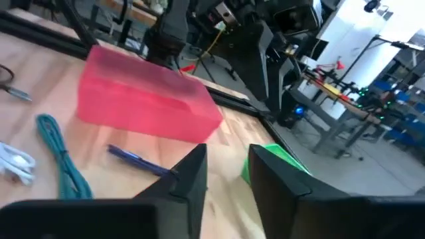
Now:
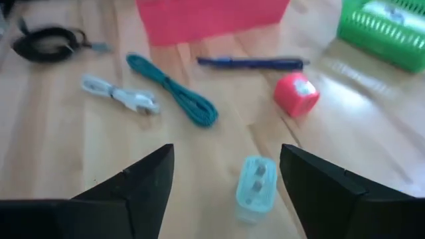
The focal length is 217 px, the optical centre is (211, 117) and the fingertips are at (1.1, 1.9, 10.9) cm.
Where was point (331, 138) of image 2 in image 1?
out of view
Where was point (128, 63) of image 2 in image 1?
[36, 122]
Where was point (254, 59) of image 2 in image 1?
[161, 166]
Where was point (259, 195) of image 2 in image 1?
out of view
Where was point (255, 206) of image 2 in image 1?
out of view
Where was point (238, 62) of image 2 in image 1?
[146, 162]
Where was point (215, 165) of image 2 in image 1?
out of view
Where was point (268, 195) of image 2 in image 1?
out of view
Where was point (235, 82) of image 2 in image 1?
[132, 182]
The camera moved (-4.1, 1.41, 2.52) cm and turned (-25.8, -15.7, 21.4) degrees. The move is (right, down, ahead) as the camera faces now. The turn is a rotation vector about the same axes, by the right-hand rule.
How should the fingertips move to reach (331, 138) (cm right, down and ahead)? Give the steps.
Same point in image 1: out of view, so can't triangulate
Depth ≈ 24.1 cm
Right of the camera ≈ 13.5 cm
Down from the camera ≈ 2.4 cm
Offset = (right, down, depth) − fingertips = (13.5, 2.4, 24.1) − (1.1, 1.9, 10.9) = (12.4, 0.5, 13.2) cm
Would the fingertips close on that exact spot? no
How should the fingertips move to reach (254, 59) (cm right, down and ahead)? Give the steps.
Same point in image 1: (161, 166)
Lens distortion: small
Without the rotation = (161, 166) rotated by (25.8, 15.7, -21.4) degrees = (224, 72)
Shift in x = 224 − 254 = -30 px
Pixels from centre = 224 − 211 = 13 px
Depth = (focal length × move right − pixels from centre × move ahead) ÷ shift = (217 × (-4.1) − 13 × 2.52) ÷ (-30) = (-889.7 − 32.76) ÷ (-30) = -922.46 ÷ (-30) = 30.7 cm
Right of the camera = (x − centre x) × depth ÷ focal length = (254 − 211) × 30.7 ÷ 217 = 6.1 cm
Down from the camera = (y − centre y) × depth ÷ focal length = (59 − 117) × 30.7 ÷ 217 = -8.2 cm
Offset = (right, down, depth) − fingertips = (6.1, -8.2, 30.7) − (1.1, 1.9, 10.9) = (5.0, -10.1, 19.8) cm
Would the fingertips close on that exact spot? no
